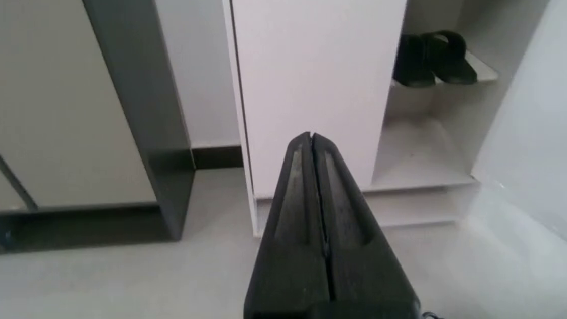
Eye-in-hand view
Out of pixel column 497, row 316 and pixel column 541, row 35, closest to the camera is pixel column 541, row 35.
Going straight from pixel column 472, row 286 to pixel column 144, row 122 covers seventy-one centimetres.
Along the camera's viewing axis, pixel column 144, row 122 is fifty-eight centimetres out.
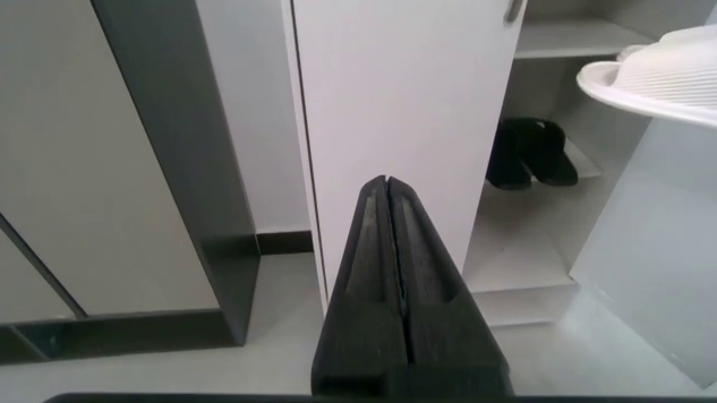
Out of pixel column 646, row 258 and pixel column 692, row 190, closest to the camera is pixel column 692, row 190.
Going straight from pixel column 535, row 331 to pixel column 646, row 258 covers twenty-nine centimetres.
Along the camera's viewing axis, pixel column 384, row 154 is forty-eight centimetres out.
